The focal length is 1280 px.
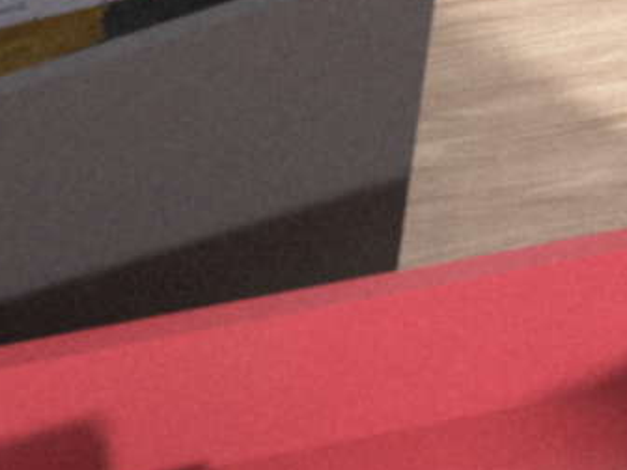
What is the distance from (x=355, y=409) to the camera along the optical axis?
56.2 cm

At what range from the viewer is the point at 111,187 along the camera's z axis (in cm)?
47.6

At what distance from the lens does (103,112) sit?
0.443m

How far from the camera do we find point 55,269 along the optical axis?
0.500 metres

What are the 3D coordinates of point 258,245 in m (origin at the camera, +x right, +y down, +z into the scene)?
(-0.024, 0.004, 0.551)

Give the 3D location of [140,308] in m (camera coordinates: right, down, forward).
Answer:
(-0.075, 0.032, 0.548)

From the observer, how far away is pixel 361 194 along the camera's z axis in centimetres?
55.6

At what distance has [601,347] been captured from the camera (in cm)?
56.9

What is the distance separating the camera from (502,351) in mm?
551

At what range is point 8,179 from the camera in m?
0.447

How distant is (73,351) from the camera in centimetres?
47.3
